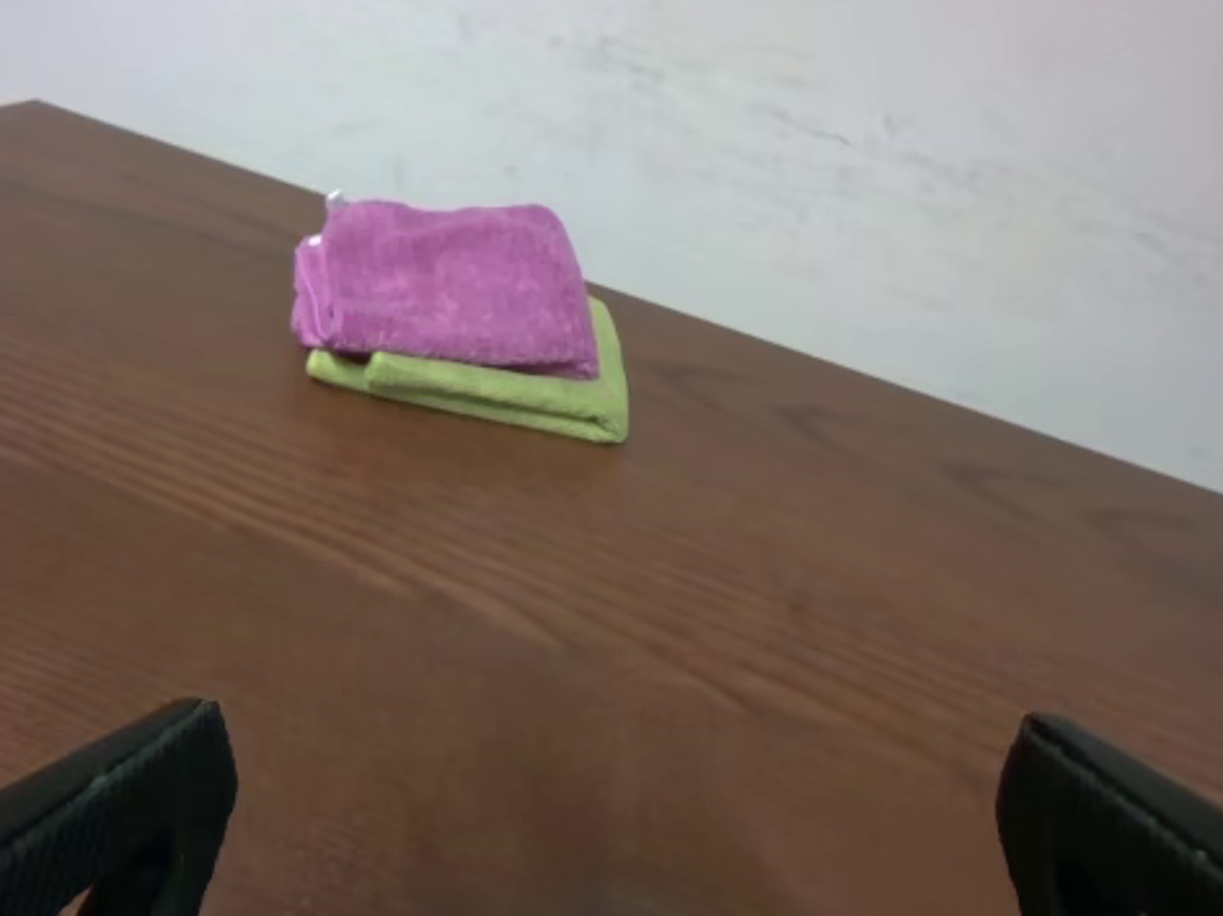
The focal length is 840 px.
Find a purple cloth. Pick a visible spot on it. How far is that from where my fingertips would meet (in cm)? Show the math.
Where the fingertips would meet: pixel (602, 750), depth ≈ 9.5 cm
Purple cloth: pixel (425, 283), depth ≈ 44.0 cm
Forward = object depth - fingertip depth = 44.0 - 9.5 = 34.5 cm
Right of the fingertips ≈ -9.6 cm
Down from the fingertips ≈ -12.2 cm
Straight-line distance = sqrt(forward^2 + right^2 + down^2) = sqrt(34.5^2 + (-9.6)^2 + (-12.2)^2) = 37.8 cm
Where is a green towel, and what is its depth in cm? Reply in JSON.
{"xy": [567, 407], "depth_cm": 44.1}
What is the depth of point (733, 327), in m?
0.656
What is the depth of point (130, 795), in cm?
7.7
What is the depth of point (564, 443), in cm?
44.3
